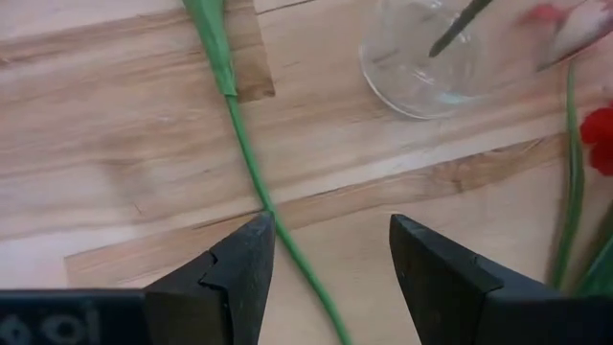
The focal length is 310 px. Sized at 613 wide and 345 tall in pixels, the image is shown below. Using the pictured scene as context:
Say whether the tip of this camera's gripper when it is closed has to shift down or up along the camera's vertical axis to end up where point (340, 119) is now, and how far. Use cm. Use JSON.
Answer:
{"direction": "up", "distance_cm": 4.3}

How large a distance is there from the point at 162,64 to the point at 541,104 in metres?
0.17

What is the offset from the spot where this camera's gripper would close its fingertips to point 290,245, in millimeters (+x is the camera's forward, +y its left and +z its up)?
(21, 18, -11)

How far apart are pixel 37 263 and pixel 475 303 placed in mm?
151

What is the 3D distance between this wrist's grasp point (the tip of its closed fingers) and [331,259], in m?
0.03

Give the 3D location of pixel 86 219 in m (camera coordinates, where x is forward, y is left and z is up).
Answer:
(0.122, 0.088, -0.018)

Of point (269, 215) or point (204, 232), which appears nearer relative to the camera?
point (269, 215)

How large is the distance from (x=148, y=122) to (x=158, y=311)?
105 millimetres

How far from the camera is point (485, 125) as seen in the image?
0.14 m

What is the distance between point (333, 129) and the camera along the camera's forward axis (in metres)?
0.13

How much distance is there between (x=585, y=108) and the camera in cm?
14.5

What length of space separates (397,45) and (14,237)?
0.17 meters

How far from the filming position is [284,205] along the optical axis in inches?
5.16

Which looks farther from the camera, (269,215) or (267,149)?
(267,149)

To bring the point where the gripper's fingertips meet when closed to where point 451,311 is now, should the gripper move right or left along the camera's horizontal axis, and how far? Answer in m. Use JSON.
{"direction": "right", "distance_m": 0.023}

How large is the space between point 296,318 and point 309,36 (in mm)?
120

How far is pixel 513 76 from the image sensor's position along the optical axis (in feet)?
0.46

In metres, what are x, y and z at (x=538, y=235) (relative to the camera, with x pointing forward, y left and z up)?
(0.143, -0.108, -0.028)

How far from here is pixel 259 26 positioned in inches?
5.08

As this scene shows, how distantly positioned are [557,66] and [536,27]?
0.02 metres

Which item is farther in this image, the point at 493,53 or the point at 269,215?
the point at 493,53

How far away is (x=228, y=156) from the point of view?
0.421 feet

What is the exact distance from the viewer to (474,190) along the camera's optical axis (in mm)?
140

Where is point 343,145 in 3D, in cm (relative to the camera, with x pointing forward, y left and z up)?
(13.3, -1.5, 1.3)

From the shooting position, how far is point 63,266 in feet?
0.40
